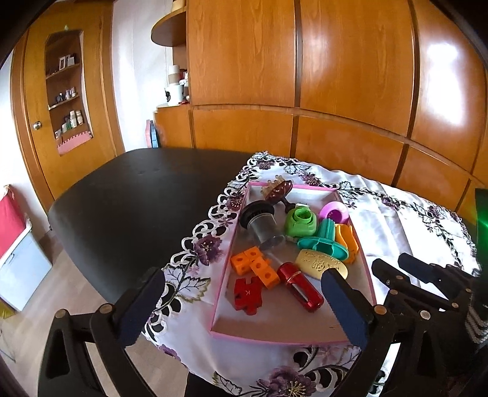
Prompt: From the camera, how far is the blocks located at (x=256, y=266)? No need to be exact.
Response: 0.23 m

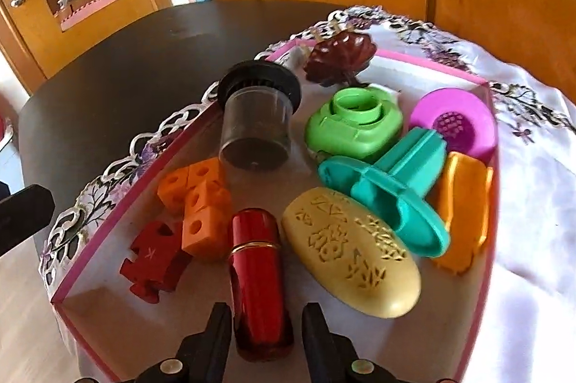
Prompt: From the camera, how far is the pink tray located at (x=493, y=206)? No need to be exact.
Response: 0.11 m

